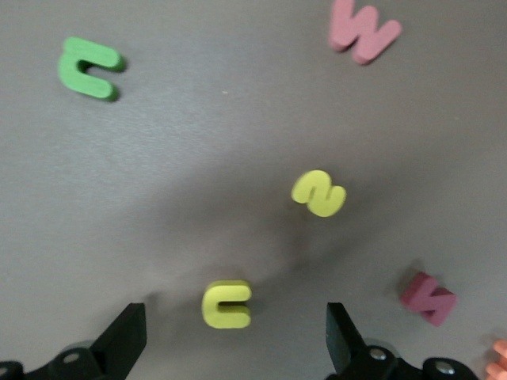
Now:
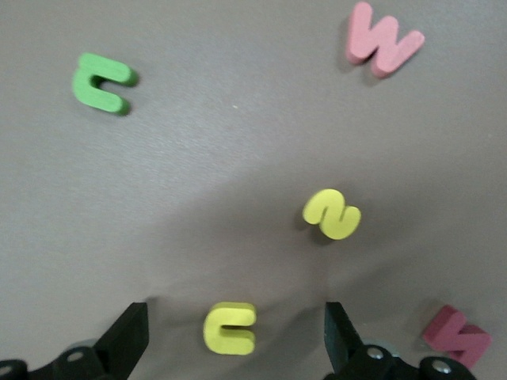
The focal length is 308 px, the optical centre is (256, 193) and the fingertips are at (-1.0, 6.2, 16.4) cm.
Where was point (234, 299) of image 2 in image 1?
[229, 277]
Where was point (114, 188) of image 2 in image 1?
[106, 174]
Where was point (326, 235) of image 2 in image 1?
[314, 213]
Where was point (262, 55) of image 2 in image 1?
[250, 41]
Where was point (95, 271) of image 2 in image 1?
[90, 257]
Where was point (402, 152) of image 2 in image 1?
[381, 134]
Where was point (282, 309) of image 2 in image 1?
[275, 283]
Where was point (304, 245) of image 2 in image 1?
[294, 223]
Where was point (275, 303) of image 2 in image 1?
[268, 277]
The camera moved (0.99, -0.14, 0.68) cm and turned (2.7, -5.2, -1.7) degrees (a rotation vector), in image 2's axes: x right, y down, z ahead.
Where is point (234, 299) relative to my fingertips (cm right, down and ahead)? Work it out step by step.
Match in image 1: (229, 277)
Lens distortion: small
With the camera's turn undone = (229, 277) rotated by (-2.7, 5.2, 1.7) degrees = (254, 292)
Parallax in x = 254 - 234 = 20 px
Pixels from centre = 254 - 256 = -2 px
Depth = (focal length · move right - pixels from centre · move ahead) / parallax = (308 · 0.99 - (-2) · 0.68) / 20 = (304.92 - (-1.36)) / 20 = 306.28 / 20 = 15.3 cm
Right of the camera = (x - centre x) · depth / focal length = (234 - 256) · 15.3 / 308 = -1.1 cm
Down from the camera = (y - centre y) · depth / focal length = (299 - 193) · 15.3 / 308 = 5.3 cm
From the fingertips = (right, down, depth) - fingertips = (-1.1, 5.3, 15.3) - (-1.0, 6.2, 16.4) = (-0.1, -0.9, -1.1) cm
Between the fingers? maybe
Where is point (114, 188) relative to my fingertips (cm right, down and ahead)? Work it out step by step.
Match in image 1: (106, 174)
Lens distortion: small
With the camera's turn undone = (106, 174) rotated by (-2.7, 5.2, 1.7) degrees = (140, 185)
Parallax in x = 140 - 114 = 26 px
Pixels from centre = 140 - 256 = -116 px
Depth = (focal length · move right - pixels from centre · move ahead) / parallax = (308 · 0.99 - (-116) · 0.68) / 26 = (304.92 - (-78.88)) / 26 = 383.8 / 26 = 14.8 cm
Right of the camera = (x - centre x) · depth / focal length = (114 - 256) · 14.8 / 308 = -6.8 cm
Down from the camera = (y - centre y) · depth / focal length = (188 - 193) · 14.8 / 308 = -0.2 cm
From the fingertips = (right, down, depth) - fingertips = (-6.8, -0.2, 14.8) - (-1.0, 6.2, 16.4) = (-5.8, -6.4, -1.6) cm
Between the fingers? no
